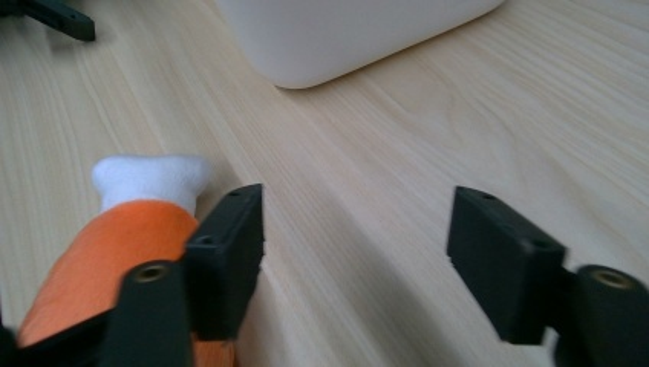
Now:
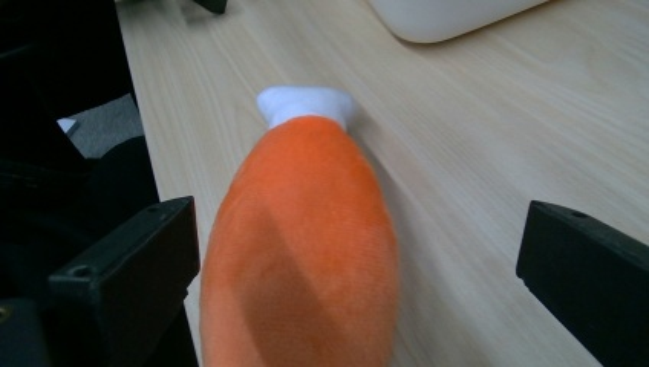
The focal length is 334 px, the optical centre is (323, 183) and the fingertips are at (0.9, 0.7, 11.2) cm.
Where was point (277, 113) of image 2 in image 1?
[108, 194]
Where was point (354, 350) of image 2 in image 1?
out of view
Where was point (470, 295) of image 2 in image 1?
out of view
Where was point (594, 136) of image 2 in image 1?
[447, 199]
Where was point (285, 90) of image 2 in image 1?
[120, 164]
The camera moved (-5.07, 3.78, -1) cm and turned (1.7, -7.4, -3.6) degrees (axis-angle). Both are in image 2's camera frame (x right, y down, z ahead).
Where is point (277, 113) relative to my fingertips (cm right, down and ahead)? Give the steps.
In image 1: (108, 194)
Lens distortion: small
With the camera's turn undone = (108, 194) rotated by (-1.7, 7.4, 3.6) degrees = (164, 192)
Parallax in x = 164 − 277 = -113 px
Pixels from centre = 164 − 323 = -159 px
Depth = (focal length × move right − pixels from centre × move ahead) ÷ parallax = (334 × (-5.07) − (-159) × (-1)) ÷ (-113) = (-1693.38 − 159) ÷ (-113) = -1852.38 ÷ (-113) = 16.4 cm
Right of the camera = (x − centre x) × depth ÷ focal length = (277 − 323) × 16.4 ÷ 334 = -2.3 cm
Down from the camera = (y − centre y) × depth ÷ focal length = (113 − 183) × 16.4 ÷ 334 = -3.4 cm
From the fingertips = (right, down, depth) − fingertips = (-2.3, -3.4, 16.4) − (0.9, 0.7, 11.2) = (-3.2, -4.1, 5.2) cm
Between the fingers? no
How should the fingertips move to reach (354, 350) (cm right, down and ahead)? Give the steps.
In image 1: out of view, so can't triangulate
Depth by eye ≈ 10.5 cm
Right of the camera = (x − centre x) × depth ÷ focal length = (354 − 323) × 10.5 ÷ 334 = 1.0 cm
Down from the camera = (y − centre y) × depth ÷ focal length = (350 − 183) × 10.5 ÷ 334 = 5.2 cm
From the fingertips = (right, down, depth) − fingertips = (1.0, 5.2, 10.5) − (0.9, 0.7, 11.2) = (0.1, 4.5, -0.7) cm
Between the fingers? no
